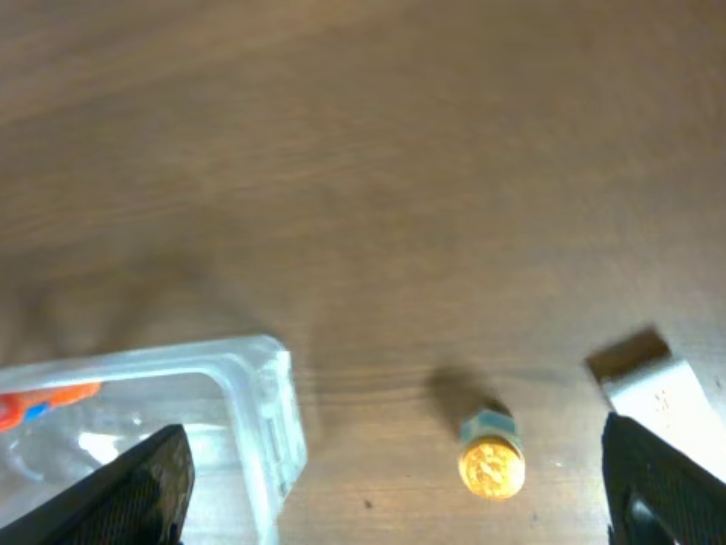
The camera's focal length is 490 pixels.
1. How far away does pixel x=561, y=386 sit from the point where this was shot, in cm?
34.1
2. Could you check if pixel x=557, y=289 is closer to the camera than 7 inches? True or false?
False
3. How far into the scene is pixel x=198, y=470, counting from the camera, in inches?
16.5
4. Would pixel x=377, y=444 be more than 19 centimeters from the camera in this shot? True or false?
True
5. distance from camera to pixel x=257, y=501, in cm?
29.6
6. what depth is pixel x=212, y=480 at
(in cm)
41.8
